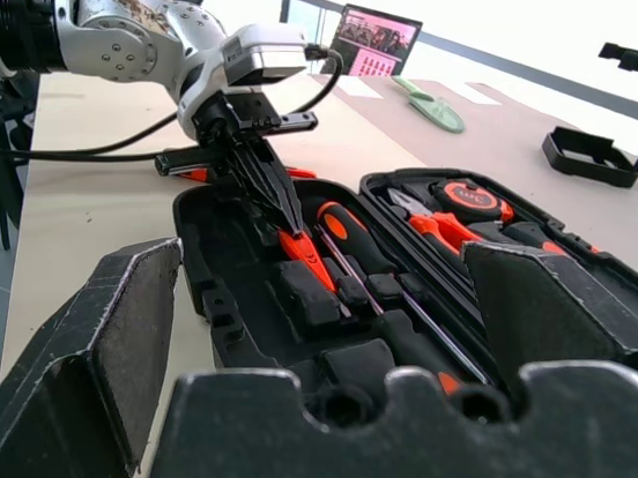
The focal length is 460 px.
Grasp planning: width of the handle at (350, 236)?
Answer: 2.3 cm
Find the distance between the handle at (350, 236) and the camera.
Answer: 30.7 cm
